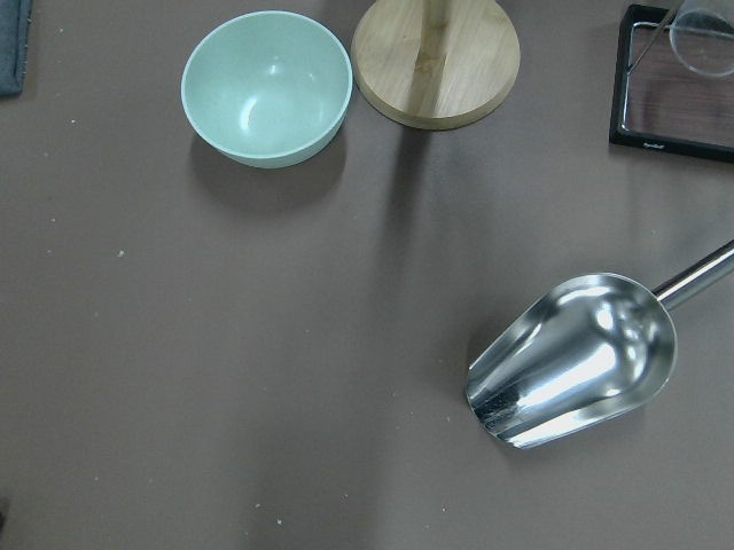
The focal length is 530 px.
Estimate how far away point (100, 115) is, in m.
0.474
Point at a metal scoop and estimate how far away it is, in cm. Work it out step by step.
Position in the image: (587, 355)
Endpoints: (584, 276), (633, 408)
Apparent size = √((633 − 584)² + (408 − 276)²) = 141 px
Physical size ≈ 9.7 cm
Distance from the camera = focal length × physical size ÷ apparent size = 530 × 9.7 ÷ 141 = 36.5 cm
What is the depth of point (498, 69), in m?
0.460
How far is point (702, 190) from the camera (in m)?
0.436
